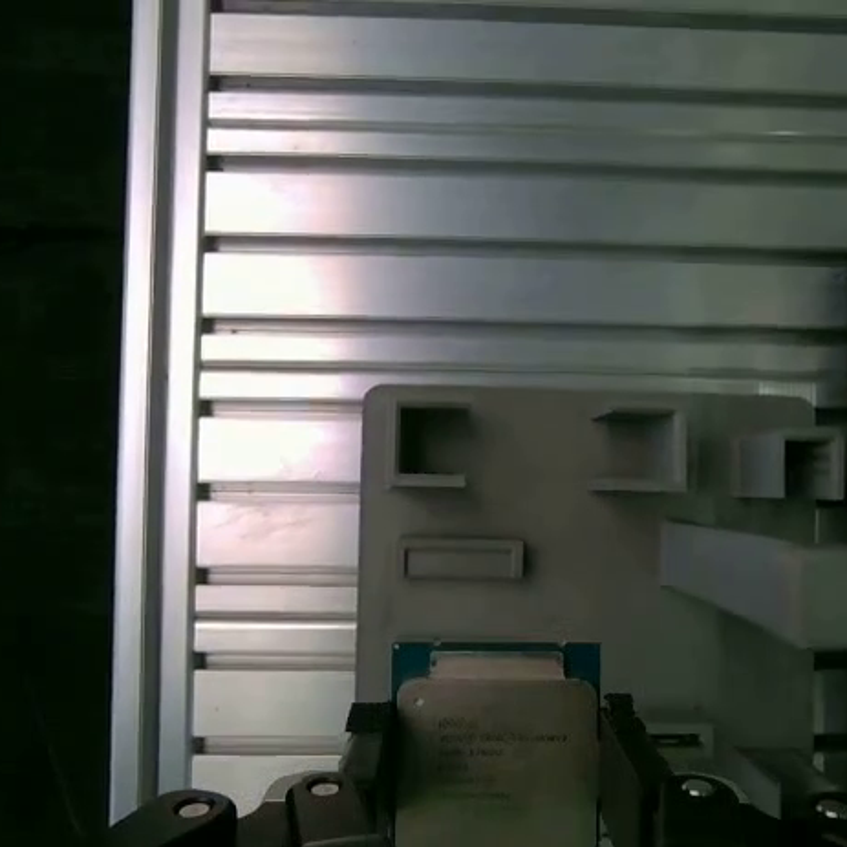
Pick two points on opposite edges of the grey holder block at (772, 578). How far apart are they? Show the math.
Real span ≈ 2.8 cm
Edge pixels: (766, 630), (778, 540)
Span in the image = √((778 − 766)² + (630 − 540)²) = 91 px
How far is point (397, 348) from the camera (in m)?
0.352
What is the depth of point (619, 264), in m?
0.357
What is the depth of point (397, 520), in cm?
34.0
